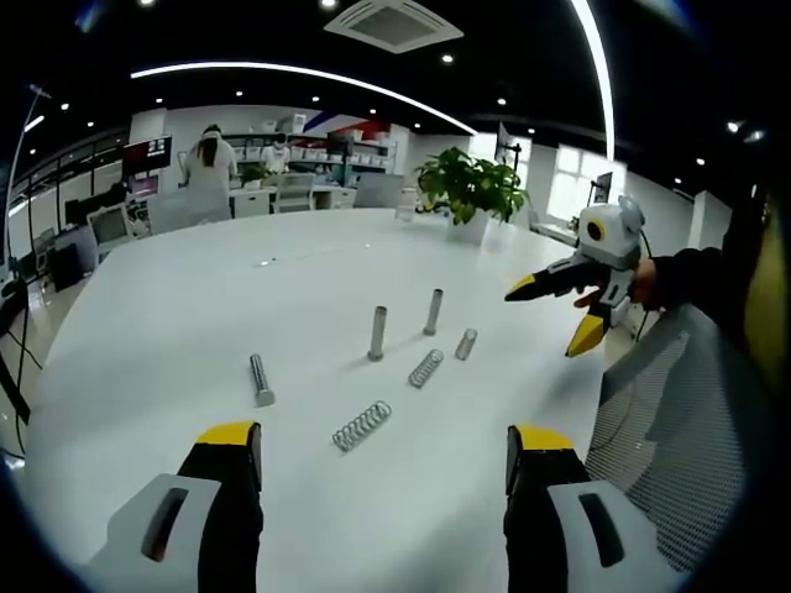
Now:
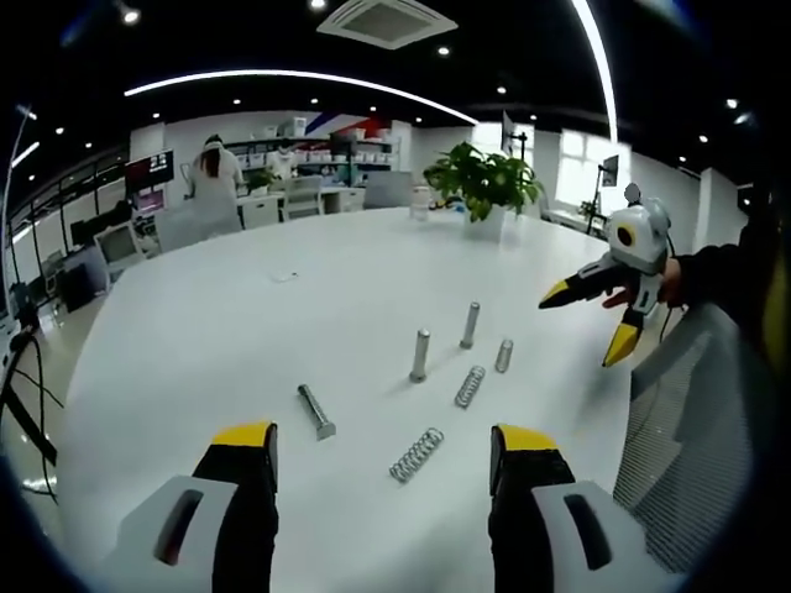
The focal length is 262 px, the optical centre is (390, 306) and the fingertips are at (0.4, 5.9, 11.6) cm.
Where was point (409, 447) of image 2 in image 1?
[355, 417]
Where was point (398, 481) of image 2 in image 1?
[341, 449]
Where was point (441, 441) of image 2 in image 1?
[389, 415]
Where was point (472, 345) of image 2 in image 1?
[435, 332]
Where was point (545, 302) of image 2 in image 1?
[511, 294]
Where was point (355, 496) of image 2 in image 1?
[295, 460]
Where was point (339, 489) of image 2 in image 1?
[280, 453]
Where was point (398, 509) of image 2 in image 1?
[341, 479]
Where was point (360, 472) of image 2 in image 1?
[301, 439]
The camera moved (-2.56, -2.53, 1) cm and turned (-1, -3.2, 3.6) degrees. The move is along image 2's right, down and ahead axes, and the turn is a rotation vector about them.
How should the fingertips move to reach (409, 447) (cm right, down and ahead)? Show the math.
Same point in image 1: (355, 417)
Lens distortion: too large to triangulate
Estimated depth ≈ 19.0 cm
Right of the camera ≈ 1.6 cm
Down from the camera ≈ 11.5 cm
From the fingertips = (right, down, depth) - fingertips = (1.6, 11.5, 19.0) - (0.4, 5.9, 11.6) = (1.2, 5.6, 7.4) cm
Is that point where the fingertips would close? no
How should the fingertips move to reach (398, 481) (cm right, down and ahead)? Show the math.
Same point in image 1: (341, 449)
Lens distortion: too large to triangulate
Estimated depth ≈ 16.3 cm
Right of the camera ≈ 0.6 cm
Down from the camera ≈ 13.0 cm
From the fingertips = (right, down, depth) - fingertips = (0.6, 13.0, 16.3) - (0.4, 5.9, 11.6) = (0.2, 7.1, 4.7) cm
Is that point where the fingertips would close? no
